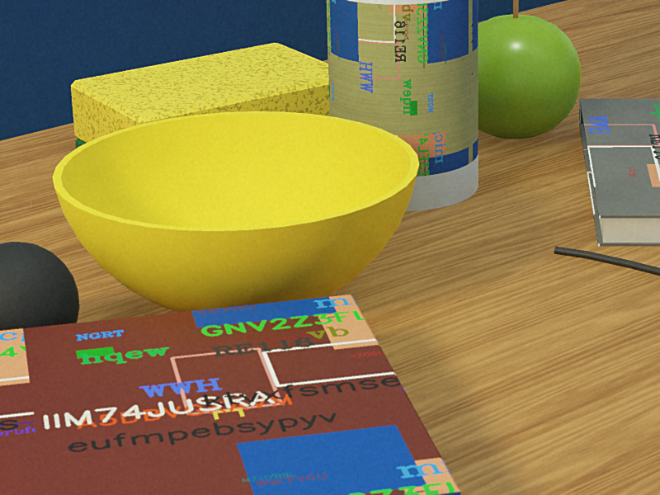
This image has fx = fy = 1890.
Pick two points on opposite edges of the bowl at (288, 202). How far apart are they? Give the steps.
Real span ≈ 12.1 cm
Endpoints: (70, 225), (412, 190)
Apparent span = sqrt((412 - 70)^2 + (225 - 190)^2) = 344 px
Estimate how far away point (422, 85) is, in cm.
76.2
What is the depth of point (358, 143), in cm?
73.2
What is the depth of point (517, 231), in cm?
75.6
